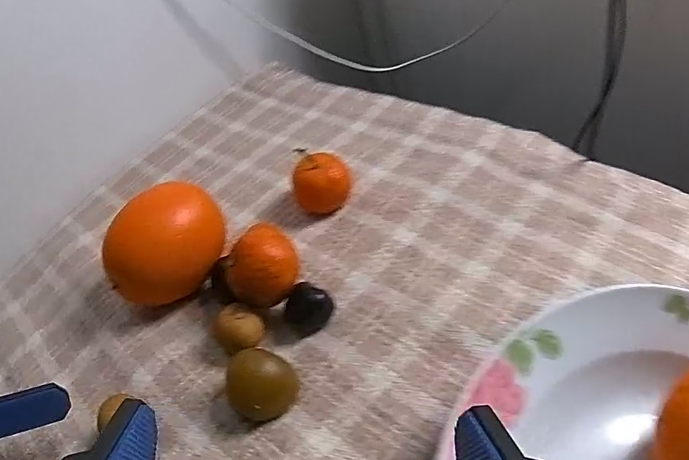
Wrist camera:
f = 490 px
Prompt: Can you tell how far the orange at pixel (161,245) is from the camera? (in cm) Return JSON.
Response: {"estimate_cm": 26.7}

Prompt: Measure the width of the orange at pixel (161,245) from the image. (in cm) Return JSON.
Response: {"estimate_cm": 7.9}

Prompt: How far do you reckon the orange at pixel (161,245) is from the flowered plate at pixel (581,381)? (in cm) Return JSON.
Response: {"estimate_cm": 22.6}

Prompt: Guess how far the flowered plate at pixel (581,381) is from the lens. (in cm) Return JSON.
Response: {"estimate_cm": 17.7}

